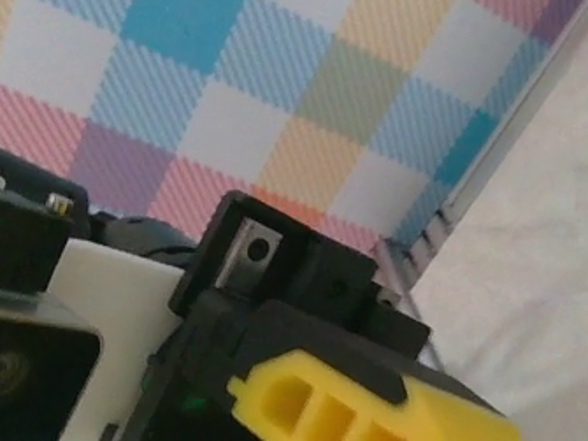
> How much further from the camera does the point at 39,137 appear to be than the point at 374,339? Tell me briefly.
49.8cm more distance.
> Is the point at 143,86 in excess of 30cm from the lens?
yes
> Looking at this photo, what's the depth of the point at 534,21? Answer in a sentence.
It's 68.1cm away.
> how much further back is the point at 497,144 compared to the point at 495,306
Answer in a sentence.
That's about 11.2cm.
> Give the depth of the point at 385,419 relative to the camera. Tell me briefly.
Roughly 12.1cm.
> Q: distance between the point at 143,86 and the point at 39,137? Tell me briefly.
Roughly 11.2cm.
